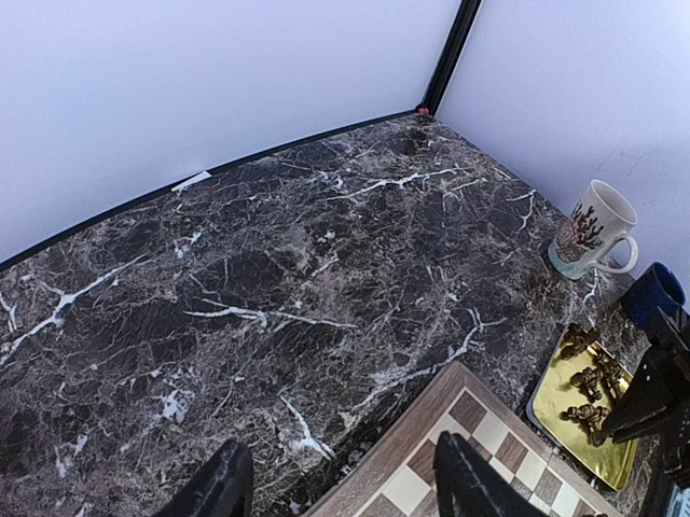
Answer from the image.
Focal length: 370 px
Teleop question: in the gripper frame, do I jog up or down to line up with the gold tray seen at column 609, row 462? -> down
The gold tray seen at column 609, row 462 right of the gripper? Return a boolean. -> true
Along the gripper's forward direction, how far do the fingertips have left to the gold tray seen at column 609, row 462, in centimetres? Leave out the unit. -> 12.1
